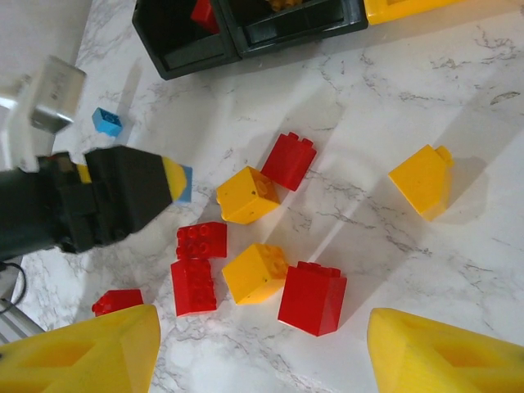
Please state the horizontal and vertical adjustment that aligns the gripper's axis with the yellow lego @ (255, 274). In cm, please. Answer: Left: 1 cm; down: 8 cm
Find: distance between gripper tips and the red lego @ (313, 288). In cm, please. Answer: 12 cm
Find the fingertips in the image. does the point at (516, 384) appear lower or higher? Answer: Lower
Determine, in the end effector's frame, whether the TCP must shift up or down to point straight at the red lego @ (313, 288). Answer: Down
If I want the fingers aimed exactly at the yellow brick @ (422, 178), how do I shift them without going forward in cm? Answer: Right: 9 cm; up: 1 cm
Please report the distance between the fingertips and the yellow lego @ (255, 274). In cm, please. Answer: 15 cm
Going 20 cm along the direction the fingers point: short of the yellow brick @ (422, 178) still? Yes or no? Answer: No
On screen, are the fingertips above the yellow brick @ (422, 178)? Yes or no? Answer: No
